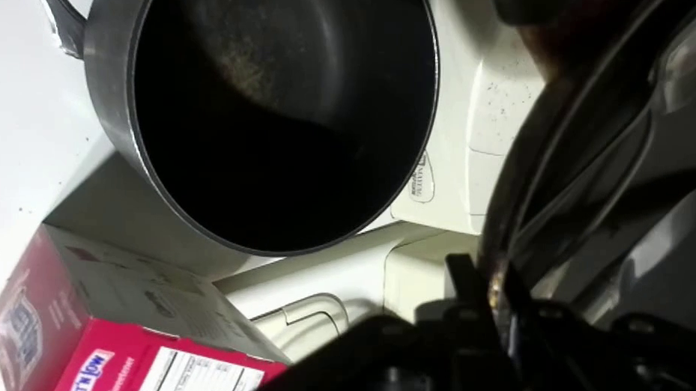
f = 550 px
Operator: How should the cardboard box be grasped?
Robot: Gently, without crushing its sides.
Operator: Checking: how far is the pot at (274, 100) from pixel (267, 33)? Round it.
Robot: 0.05 m.
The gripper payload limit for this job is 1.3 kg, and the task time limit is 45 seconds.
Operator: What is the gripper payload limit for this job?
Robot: 1.3 kg.
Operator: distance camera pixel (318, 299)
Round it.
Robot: 0.49 m.
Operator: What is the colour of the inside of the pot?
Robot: The inside of the pot is black.
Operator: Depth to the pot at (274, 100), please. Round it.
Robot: 0.41 m.
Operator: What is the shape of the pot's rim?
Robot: Round.
